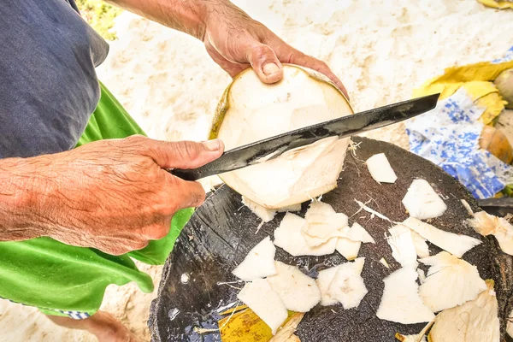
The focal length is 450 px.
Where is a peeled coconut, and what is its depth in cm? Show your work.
Location: (275, 118)
Opposite edges: (284, 65), (294, 203)
Span in pixels = sqrt((294 - 284)^2 + (203 - 65)^2) = 138 px
Real span ≈ 15.4 cm
Depth = focal length * real span / span in pixels = 450 * 15.4 / 138 = 50.2 cm
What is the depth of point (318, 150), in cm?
48.9
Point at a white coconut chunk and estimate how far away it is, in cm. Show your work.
Location: (442, 237)
Opposite edges: (403, 222), (471, 248)
Span in pixels = sqrt((471 - 403)^2 + (248 - 222)^2) = 73 px
Real span ≈ 7.8 cm
Depth = focal length * real span / span in pixels = 450 * 7.8 / 73 = 48.1 cm
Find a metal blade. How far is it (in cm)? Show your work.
Location: (310, 138)
Opposite edges: (177, 176), (436, 99)
Span in pixels = sqrt((436 - 177)^2 + (176 - 99)^2) = 270 px
Real span ≈ 27.4 cm
Depth = focal length * real span / span in pixels = 450 * 27.4 / 270 = 45.7 cm
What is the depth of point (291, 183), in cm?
49.8
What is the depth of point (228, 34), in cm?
55.4
